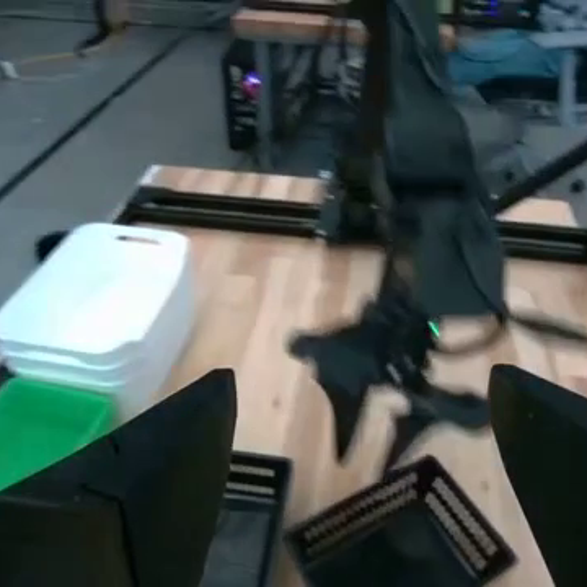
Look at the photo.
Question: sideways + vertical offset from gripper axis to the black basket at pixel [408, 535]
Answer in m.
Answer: right: 0.076, then down: 0.313

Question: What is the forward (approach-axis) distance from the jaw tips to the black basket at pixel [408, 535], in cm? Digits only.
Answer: 28.3

